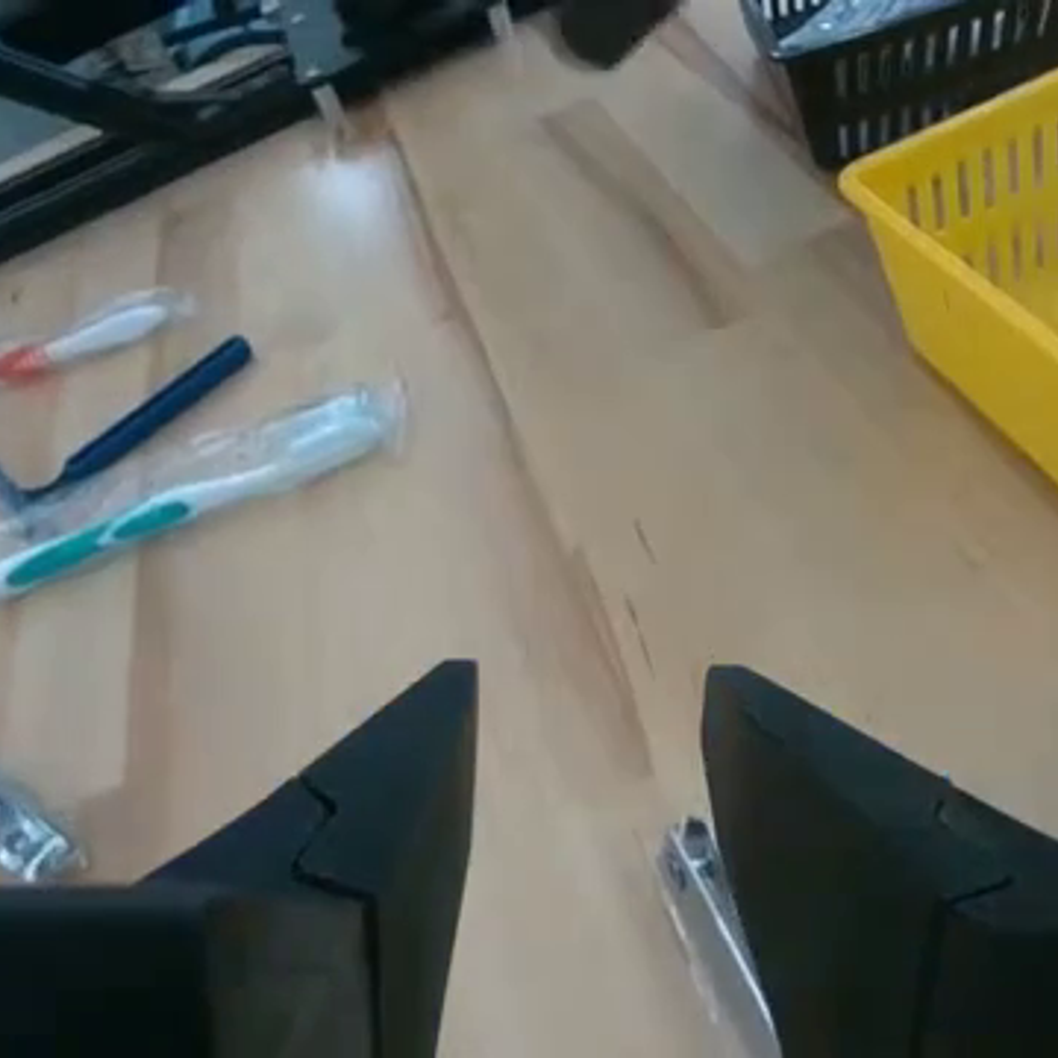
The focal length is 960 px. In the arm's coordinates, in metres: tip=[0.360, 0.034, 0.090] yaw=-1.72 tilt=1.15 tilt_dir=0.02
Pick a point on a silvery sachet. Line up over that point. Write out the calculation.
Silvery sachet: at (703, 903)
Spot straight below the gripper: (758, 988)
Offset right in the picture ≈ -0.008 m
Offset up in the picture ≈ 0.017 m
Picture right, in the arm's axes = (cos(yaw), sin(yaw)) = (cos(-1.72), sin(-1.72)) = (-0.149, -0.989)
Picture up, in the arm's axes = (-sin(yaw), cos(yaw)) = (0.989, -0.149)
Move = offset right × picture right + offset up × picture up = -0.008 × (-0.149, -0.989) + 0.017 × (0.989, -0.149) = (0.018, 0.005) m
Goal = tip + move = (0.360, 0.034) + (0.018, 0.005) = (0.378, 0.039) m
Distance to move = √(0.018² + 0.005²) = 0.019 m
Lined up to begin with (within 0.02 m)? 0.019 < 0.02, so yes
